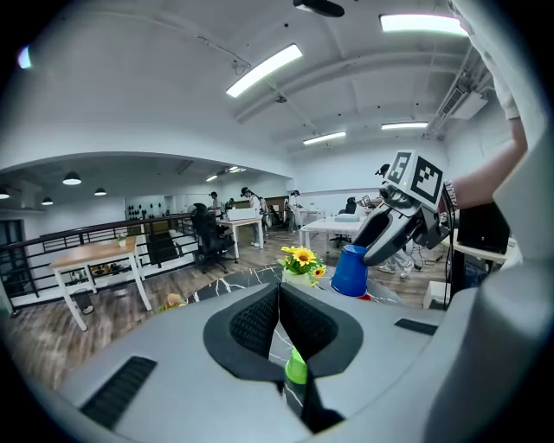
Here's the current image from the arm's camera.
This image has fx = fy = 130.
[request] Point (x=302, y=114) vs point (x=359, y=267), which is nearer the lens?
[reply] Of point (x=359, y=267) and point (x=302, y=114), the one nearer the lens is point (x=359, y=267).
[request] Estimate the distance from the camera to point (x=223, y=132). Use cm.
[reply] Point (x=223, y=132) appears at a camera distance of 284cm.
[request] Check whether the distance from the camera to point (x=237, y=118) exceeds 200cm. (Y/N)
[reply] Y
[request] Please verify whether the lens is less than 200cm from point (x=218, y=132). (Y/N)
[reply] N
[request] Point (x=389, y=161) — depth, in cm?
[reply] The camera's distance to point (x=389, y=161) comes out to 342cm.
